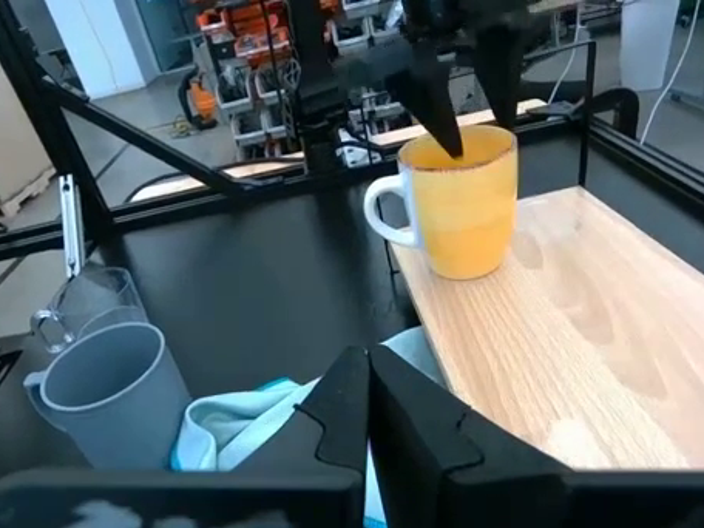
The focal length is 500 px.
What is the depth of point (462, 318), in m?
0.37
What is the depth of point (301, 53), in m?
0.62
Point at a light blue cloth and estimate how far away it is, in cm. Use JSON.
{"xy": [236, 419], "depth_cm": 36.4}
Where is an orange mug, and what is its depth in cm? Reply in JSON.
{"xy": [456, 192], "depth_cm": 34.9}
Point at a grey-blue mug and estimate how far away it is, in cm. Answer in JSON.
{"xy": [119, 437], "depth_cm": 32.0}
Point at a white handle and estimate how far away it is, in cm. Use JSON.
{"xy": [386, 184], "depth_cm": 38.5}
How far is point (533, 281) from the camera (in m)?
0.39
